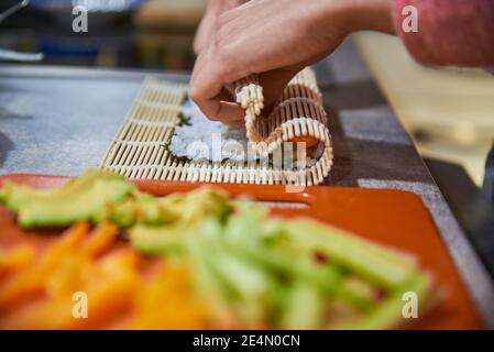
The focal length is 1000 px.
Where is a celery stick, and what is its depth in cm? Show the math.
Location: (350, 254)
Edge pixels: (287, 226), (406, 279)
Apparent size = √((406 - 287)² + (279 - 226)²) = 130 px
Actual size ≈ 7.9 cm
Depth = focal length · actual size / apparent size = 1000 · 7.9 / 130 = 60.8 cm
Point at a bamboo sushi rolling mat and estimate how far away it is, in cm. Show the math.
Location: (261, 132)
Edge pixels: (111, 141), (327, 130)
Apparent size = √((327 - 111)² + (141 - 130)²) = 216 px
Actual size ≈ 16.9 cm
Depth = focal length · actual size / apparent size = 1000 · 16.9 / 216 = 78.2 cm
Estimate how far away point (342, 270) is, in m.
0.61
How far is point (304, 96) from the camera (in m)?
0.82
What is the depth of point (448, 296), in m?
0.61
